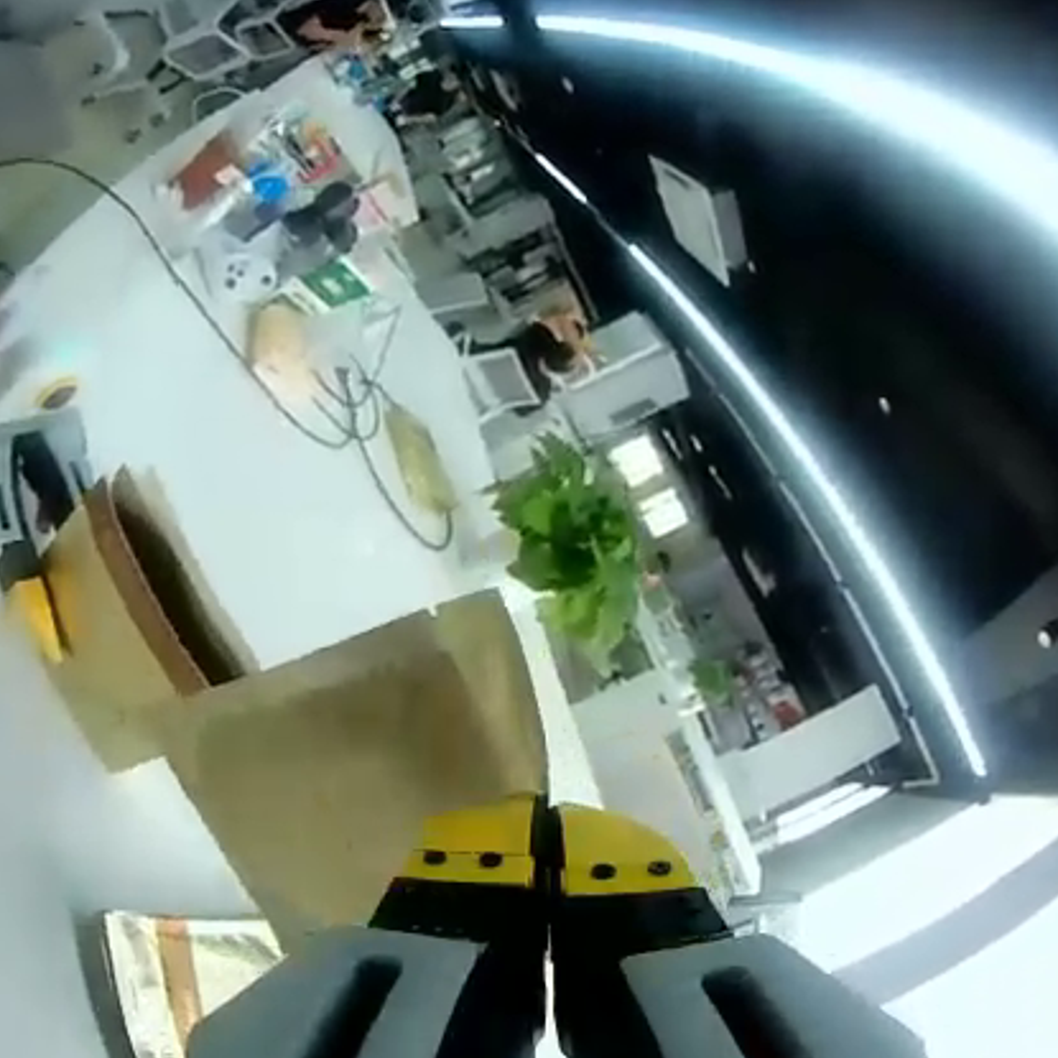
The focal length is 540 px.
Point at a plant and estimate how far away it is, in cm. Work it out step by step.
Position in the image: (572, 518)
Edge pixels: (506, 482), (636, 597)
Size in pixels = sqrt((636 - 506)^2 + (597 - 482)^2) = 174 px
True size: about 28.7 cm
Distance from the camera = focal length * true size / size in pixels = 540 * 28.7 / 174 = 89.1 cm
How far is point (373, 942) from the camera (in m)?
0.054
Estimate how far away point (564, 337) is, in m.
3.362
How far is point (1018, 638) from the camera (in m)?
2.433
